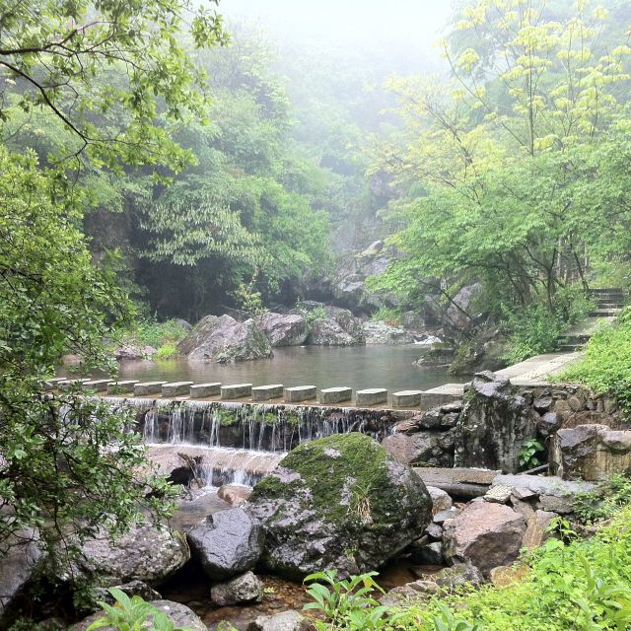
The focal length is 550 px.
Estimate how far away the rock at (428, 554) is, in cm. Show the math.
Opposite edges: (412, 553), (442, 553)
Real size ≈ 31.1 cm
Size in pixels = 442 − 412 = 30 px
Depth = focal length × real size / size in pixels = 550 × 31.1 / 30 = 570.2 cm
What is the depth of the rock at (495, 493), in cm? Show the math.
Opposite edges: (483, 496), (511, 496)
Real size ≈ 31.2 cm
Size in pixels = 511 − 483 = 28 px
Depth = focal length × real size / size in pixels = 550 × 31.2 / 28 = 612.9 cm
